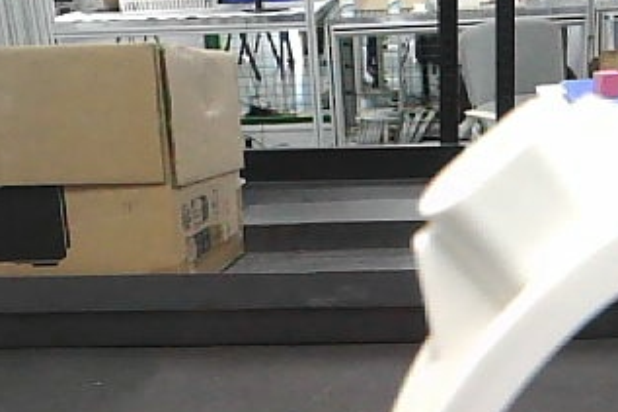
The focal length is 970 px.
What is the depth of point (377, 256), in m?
1.113
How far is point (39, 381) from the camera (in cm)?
89.4
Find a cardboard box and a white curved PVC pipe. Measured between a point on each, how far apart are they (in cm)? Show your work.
Cardboard box: pixel (88, 159), depth ≈ 91.2 cm
White curved PVC pipe: pixel (578, 198), depth ≈ 8.4 cm
Offset across the image ≈ 32.0 cm
Depth offset = 91.2 - 8.4 = 82.8 cm
Total distance = √(offset across the image² + depth offset²) = √(32.0² + 82.8²) = 88.8 cm
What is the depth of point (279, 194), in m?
1.633
